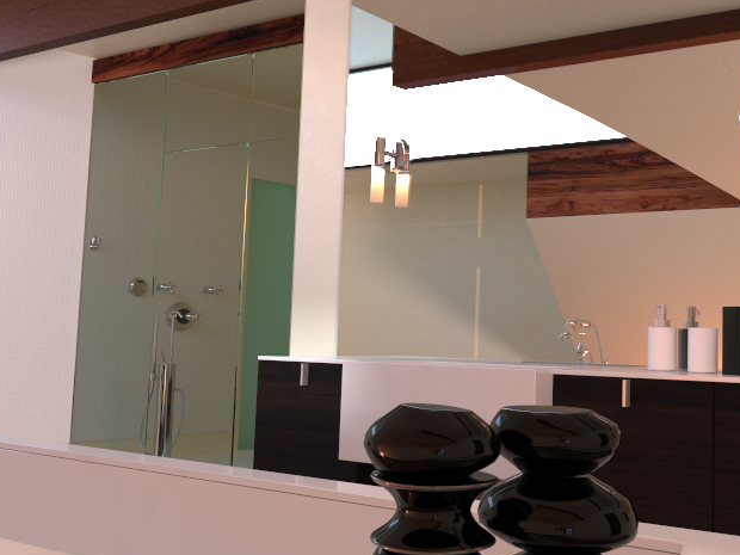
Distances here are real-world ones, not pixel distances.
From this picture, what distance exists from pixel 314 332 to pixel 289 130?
1912mm

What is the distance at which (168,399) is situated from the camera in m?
5.71

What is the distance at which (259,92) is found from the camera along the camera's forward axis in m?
5.45

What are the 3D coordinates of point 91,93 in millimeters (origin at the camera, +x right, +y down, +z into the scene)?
(-1645, -1091, 6377)

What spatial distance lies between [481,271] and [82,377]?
3669mm

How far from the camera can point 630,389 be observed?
243cm

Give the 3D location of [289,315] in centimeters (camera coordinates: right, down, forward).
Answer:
(-39, 18, 517)

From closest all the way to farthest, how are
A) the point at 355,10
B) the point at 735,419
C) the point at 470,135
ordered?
the point at 735,419, the point at 470,135, the point at 355,10

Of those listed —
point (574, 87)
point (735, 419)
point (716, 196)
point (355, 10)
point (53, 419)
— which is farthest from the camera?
point (53, 419)

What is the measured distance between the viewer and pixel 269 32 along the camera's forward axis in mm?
5424

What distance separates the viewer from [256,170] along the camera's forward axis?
17.8 feet

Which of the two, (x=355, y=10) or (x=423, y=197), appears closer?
(x=423, y=197)

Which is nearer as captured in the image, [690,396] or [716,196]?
[690,396]

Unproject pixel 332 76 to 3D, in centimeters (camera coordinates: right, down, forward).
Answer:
(-13, -70, 367)

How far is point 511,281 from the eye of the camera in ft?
10.2

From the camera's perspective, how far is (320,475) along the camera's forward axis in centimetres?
305

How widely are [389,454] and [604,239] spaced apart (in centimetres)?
211

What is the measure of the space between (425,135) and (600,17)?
0.68 meters

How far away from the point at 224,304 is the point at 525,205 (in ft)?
8.83

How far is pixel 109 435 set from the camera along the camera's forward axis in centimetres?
601

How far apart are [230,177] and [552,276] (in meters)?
2.85

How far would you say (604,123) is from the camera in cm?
294

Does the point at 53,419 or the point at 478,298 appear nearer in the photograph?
the point at 478,298
